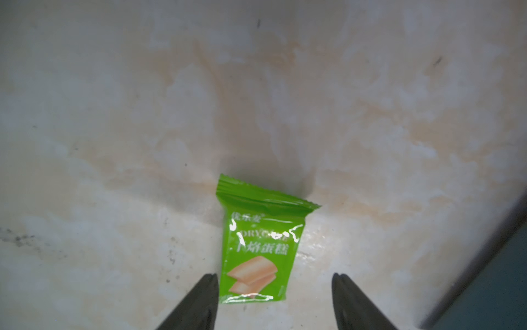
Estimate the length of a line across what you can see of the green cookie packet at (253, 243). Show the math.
True size ≈ 7.0 cm
Edges: (235, 303), (270, 190)
Apparent size = √((270 − 235)² + (303 − 190)²) = 118 px
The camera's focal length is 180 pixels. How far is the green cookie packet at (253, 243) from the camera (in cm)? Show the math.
Depth = focal length × true size / apparent size = 180 × 7.0 / 118 = 10.7 cm
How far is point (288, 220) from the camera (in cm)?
10.0
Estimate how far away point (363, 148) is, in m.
0.101
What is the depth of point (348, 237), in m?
0.123
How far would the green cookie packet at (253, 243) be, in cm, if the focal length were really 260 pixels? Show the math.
Depth = focal length × true size / apparent size = 260 × 7.0 / 118 = 15.4 cm
